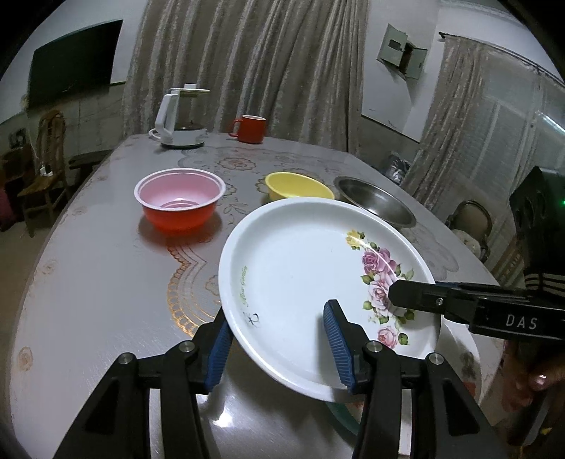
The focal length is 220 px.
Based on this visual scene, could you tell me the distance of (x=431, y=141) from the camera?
184.1 cm

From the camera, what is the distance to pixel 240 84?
136.9 centimetres

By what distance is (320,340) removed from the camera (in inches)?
4.62

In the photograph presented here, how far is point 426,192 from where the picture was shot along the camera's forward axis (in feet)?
6.895

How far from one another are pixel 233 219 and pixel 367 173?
0.630 m

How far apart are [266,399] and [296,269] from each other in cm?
10.3

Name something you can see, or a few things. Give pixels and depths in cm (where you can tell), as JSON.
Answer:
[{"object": "wooden chair", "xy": [46, 159]}, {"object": "yellow bowl", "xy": [298, 185], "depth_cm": 38.3}, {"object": "white kettle", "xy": [180, 120], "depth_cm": 45.8}, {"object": "red mug", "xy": [251, 129], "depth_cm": 61.6}, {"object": "steel bowl", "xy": [378, 201], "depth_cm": 42.3}, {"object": "round table", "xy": [106, 282], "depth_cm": 16.7}]

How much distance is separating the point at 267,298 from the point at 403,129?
10.483 ft

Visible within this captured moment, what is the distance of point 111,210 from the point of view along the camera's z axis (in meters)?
0.250

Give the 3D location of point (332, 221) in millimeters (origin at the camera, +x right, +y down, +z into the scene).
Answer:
(43, -20, 176)

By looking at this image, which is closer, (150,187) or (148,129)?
(150,187)

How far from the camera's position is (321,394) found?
0.075 meters

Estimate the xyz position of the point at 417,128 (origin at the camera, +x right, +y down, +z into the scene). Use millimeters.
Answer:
(1803, -1540, 2113)

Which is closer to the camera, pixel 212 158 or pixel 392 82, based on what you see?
pixel 212 158

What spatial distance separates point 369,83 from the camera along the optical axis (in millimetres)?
1750

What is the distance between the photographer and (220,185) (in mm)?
266

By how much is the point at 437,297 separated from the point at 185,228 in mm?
245

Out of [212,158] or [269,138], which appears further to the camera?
[269,138]
